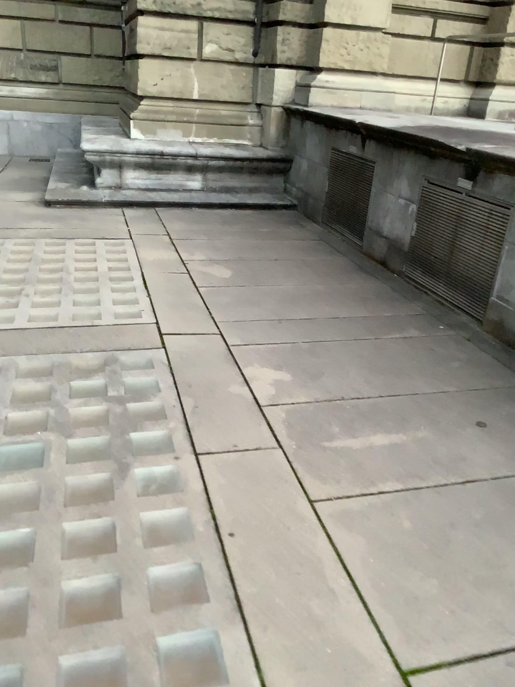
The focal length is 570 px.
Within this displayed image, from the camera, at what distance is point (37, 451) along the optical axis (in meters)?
2.42

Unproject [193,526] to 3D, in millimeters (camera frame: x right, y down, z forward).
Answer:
(-233, 698, 2088)

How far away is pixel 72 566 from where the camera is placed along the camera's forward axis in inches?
73.7

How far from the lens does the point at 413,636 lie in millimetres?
1716

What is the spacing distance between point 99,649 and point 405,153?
14.8 ft

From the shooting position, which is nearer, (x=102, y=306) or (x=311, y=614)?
(x=311, y=614)

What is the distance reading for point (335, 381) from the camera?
3.21 metres

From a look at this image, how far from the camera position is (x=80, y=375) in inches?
120

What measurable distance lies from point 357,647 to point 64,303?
306 centimetres

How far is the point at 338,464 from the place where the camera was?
2504 mm

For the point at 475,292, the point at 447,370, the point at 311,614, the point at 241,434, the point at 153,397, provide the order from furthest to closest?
the point at 475,292 → the point at 447,370 → the point at 153,397 → the point at 241,434 → the point at 311,614

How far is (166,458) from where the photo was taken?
2443 millimetres

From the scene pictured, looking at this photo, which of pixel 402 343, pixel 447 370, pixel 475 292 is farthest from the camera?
pixel 475 292

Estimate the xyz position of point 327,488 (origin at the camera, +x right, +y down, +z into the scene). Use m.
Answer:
(0.29, 0.63, 2.35)

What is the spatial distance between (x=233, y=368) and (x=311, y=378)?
45 centimetres

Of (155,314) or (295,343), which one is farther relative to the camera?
(155,314)

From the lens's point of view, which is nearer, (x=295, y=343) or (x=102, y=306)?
(x=295, y=343)

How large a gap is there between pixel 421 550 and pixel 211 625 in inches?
32.0

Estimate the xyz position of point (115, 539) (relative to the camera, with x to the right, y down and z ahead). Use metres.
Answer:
(-0.50, 0.71, 2.00)

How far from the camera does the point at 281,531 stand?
82.3 inches

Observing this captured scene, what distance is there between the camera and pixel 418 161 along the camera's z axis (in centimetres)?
478

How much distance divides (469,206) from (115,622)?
372 cm

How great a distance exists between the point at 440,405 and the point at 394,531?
109 cm
